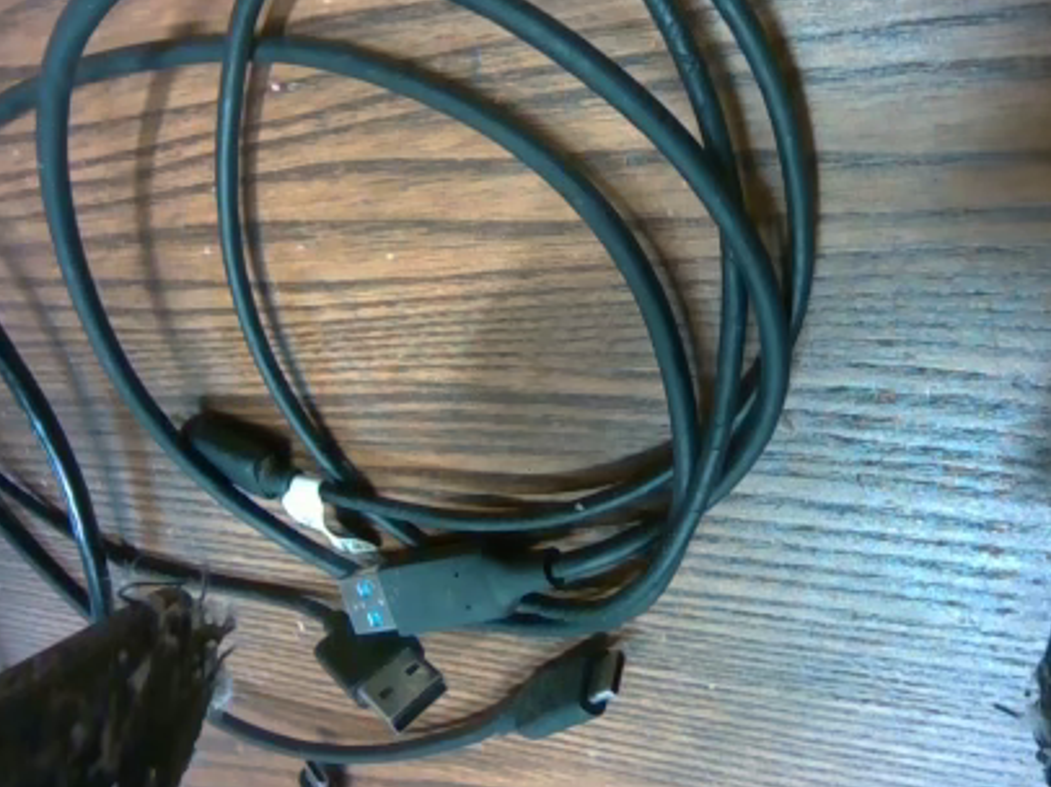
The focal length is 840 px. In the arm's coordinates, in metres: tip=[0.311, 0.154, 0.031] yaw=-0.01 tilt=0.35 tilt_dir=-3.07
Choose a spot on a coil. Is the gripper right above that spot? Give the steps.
Coil: at (723, 260)
Spot straight below the gripper: (719, 473)
Offset right in the picture ≈ -0.002 m
Offset up in the picture ≈ 0.032 m
Picture right, in the arm's axes = (cos(yaw), sin(yaw)) = (cos(-0.01), sin(-0.01)) = (1.000, -0.010)
Picture up, in the arm's axes = (-sin(yaw), cos(yaw)) = (0.010, 1.000)
Move = offset right · picture right + offset up · picture up = -0.002 · (1.000, -0.010) + 0.032 · (0.010, 1.000) = (-0.002, 0.032) m
New position = tip + move = (0.311, 0.154) + (-0.002, 0.032) = (0.309, 0.186) m
Length of the move = √((-0.002)² + 0.032²) = 0.032 m
Lined up (within 0.02 m)? 0.032 ≥ 0.02, so no
